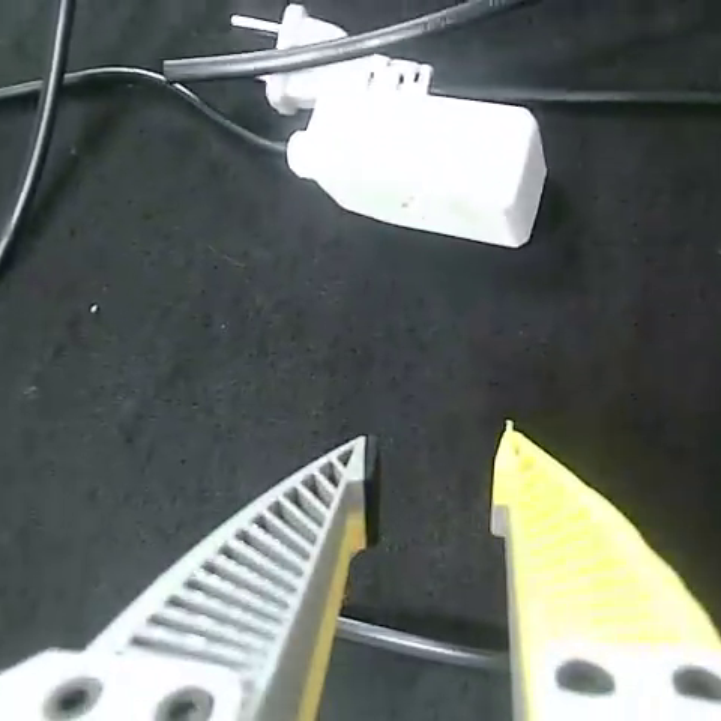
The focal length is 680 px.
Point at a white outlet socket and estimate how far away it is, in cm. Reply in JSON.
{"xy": [422, 150], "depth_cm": 18.3}
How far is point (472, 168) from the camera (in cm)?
17.8
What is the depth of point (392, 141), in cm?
18.6
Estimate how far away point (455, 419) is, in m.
0.203
